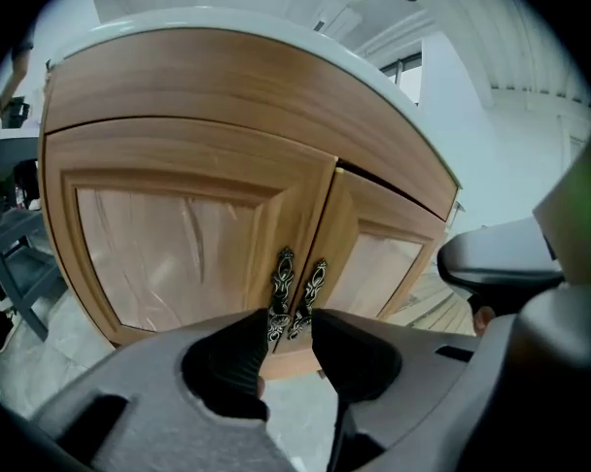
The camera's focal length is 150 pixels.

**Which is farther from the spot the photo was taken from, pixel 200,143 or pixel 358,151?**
pixel 358,151

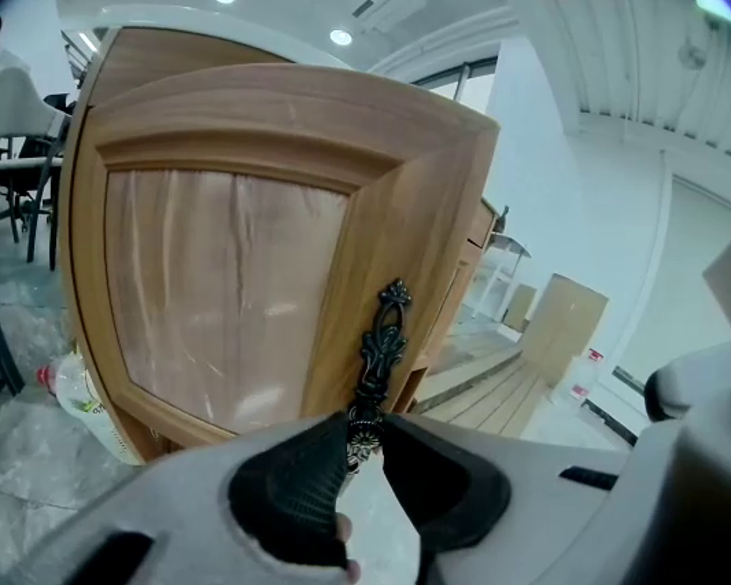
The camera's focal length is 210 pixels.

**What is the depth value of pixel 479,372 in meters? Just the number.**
0.915

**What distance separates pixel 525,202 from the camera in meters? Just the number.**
1.898

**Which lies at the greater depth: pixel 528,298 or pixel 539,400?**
pixel 528,298

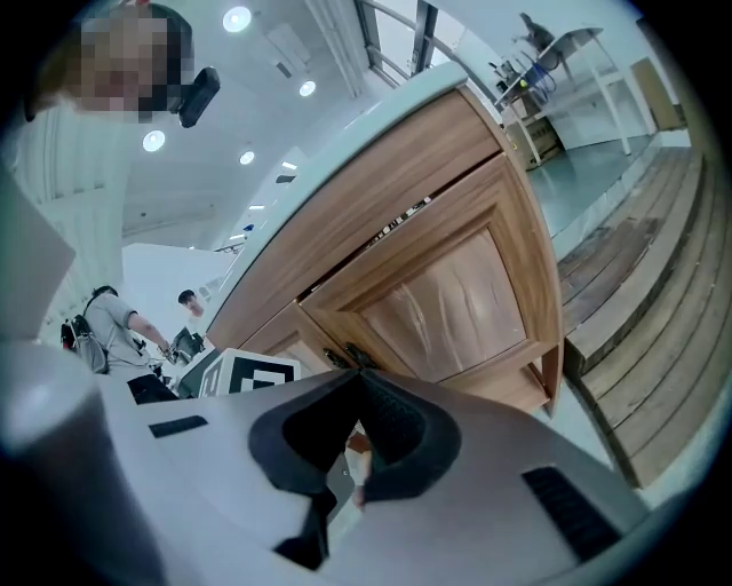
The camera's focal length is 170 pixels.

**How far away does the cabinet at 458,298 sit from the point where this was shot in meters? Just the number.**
0.176

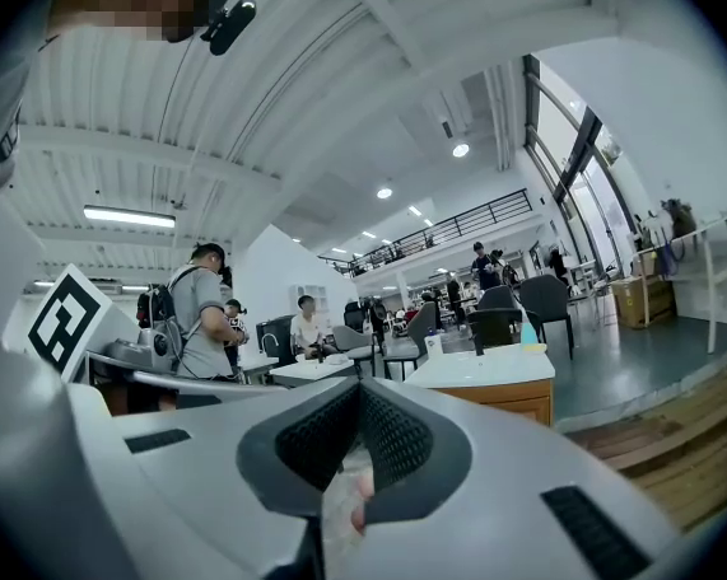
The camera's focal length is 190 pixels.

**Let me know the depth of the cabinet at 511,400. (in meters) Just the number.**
0.536

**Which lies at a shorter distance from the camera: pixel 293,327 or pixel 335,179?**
pixel 293,327

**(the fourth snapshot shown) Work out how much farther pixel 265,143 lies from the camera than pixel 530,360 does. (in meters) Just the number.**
0.850

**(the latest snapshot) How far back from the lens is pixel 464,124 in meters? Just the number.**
3.741

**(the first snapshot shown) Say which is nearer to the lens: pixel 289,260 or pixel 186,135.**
pixel 186,135

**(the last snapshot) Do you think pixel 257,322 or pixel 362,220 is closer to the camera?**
pixel 257,322

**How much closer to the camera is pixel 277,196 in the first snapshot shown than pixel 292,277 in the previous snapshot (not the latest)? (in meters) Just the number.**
0.095

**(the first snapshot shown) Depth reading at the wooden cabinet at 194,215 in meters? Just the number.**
0.087

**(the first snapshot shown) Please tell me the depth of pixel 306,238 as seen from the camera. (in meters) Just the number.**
0.121

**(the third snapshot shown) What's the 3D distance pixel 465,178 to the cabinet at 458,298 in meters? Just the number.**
0.121

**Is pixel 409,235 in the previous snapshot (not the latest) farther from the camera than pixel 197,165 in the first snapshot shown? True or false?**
True.

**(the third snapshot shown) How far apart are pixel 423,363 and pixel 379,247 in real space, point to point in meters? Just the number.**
0.169

